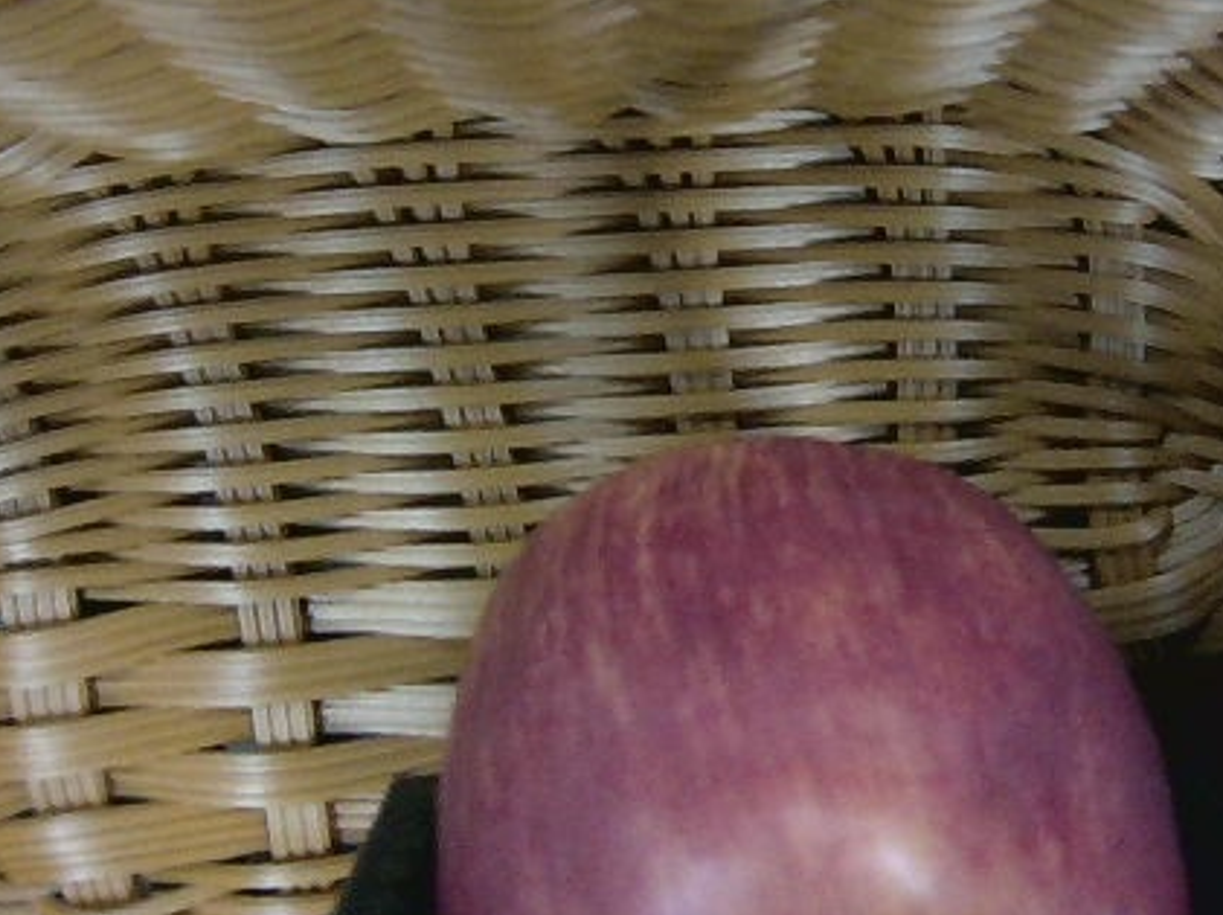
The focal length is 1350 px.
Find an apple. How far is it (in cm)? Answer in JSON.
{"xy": [803, 759], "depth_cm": 12.0}
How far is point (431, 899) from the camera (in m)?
0.14
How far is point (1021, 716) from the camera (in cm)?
12.7
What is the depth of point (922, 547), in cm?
13.9
